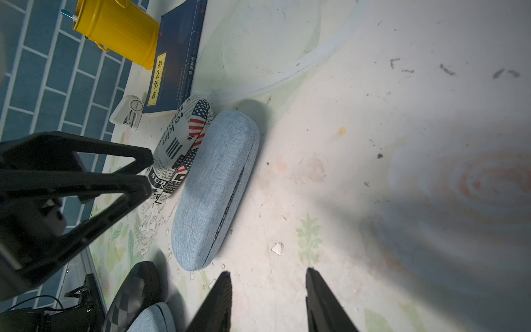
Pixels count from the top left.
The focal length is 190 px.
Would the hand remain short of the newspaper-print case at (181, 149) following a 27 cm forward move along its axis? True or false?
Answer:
false
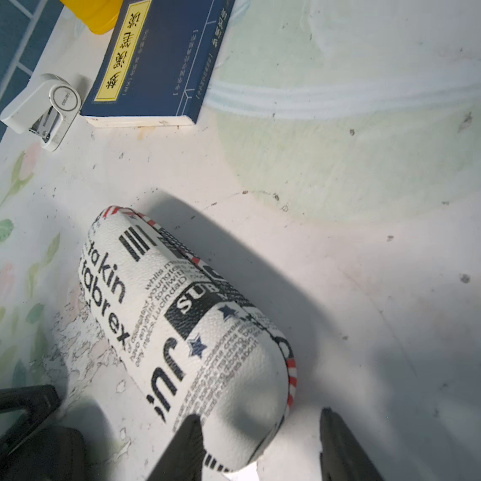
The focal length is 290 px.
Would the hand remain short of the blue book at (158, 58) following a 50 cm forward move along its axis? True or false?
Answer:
false
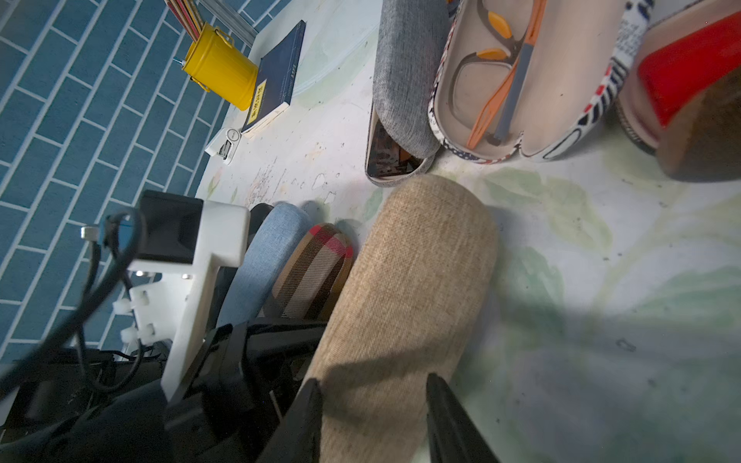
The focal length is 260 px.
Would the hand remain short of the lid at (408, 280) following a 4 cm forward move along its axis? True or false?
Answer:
false
